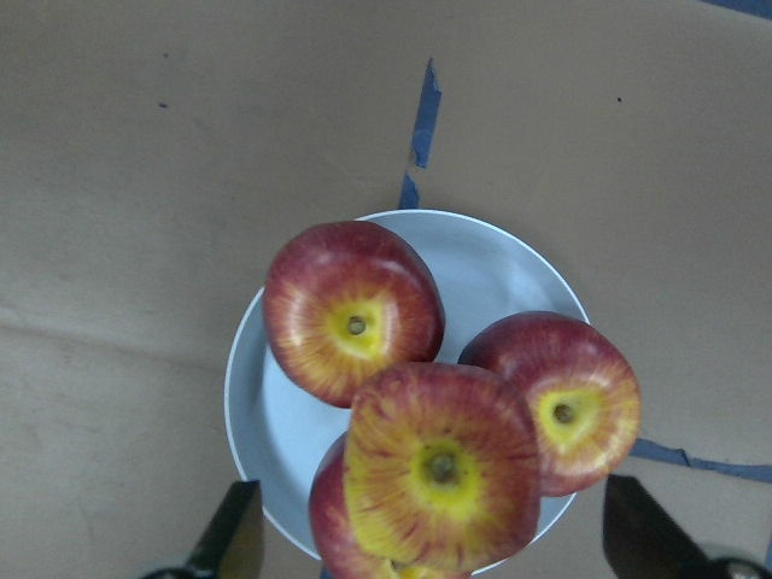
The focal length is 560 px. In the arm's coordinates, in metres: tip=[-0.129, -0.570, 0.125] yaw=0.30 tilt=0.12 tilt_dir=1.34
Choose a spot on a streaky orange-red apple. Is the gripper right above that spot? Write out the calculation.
Streaky orange-red apple: at (440, 475)
Spot straight below the gripper: (430, 492)
Error right in the image ≈ 0.003 m
Error up in the image ≈ 0.004 m
Image right, in the arm's axes = (cos(yaw), sin(yaw)) = (cos(0.30), sin(0.30)) = (0.955, 0.296)
Image up, in the arm's axes = (-sin(yaw), cos(yaw)) = (-0.296, 0.955)
Move = error right × image right + error up × image up = 0.003 × (0.955, 0.296) + 0.004 × (-0.296, 0.955) = (0.002, 0.005) m
Target = tip + move = (-0.129, -0.570) + (0.002, 0.005) = (-0.127, -0.565) m
Length of the move = √(0.002² + 0.005²) = 0.005 m
Lined up (within 0.02 m)? 0.005 < 0.02, so yes
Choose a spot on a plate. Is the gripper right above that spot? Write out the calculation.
Plate: at (489, 274)
Spot straight below the gripper: (430, 492)
Error right in the image ≈ 0.046 m
Error up in the image ≈ 0.065 m
Image right, in the arm's axes = (cos(yaw), sin(yaw)) = (cos(0.30), sin(0.30)) = (0.955, 0.296)
Image up, in the arm's axes = (-sin(yaw), cos(yaw)) = (-0.296, 0.955)
Move = error right × image right + error up × image up = 0.046 × (0.955, 0.296) + 0.065 × (-0.296, 0.955) = (0.025, 0.076) m
Target = tip + move = (-0.129, -0.570) + (0.025, 0.076) = (-0.104, -0.494) m
Length of the move = √(0.025² + 0.076²) = 0.080 m
Lined up (within 0.02 m)? 0.080 ≥ 0.02, so no
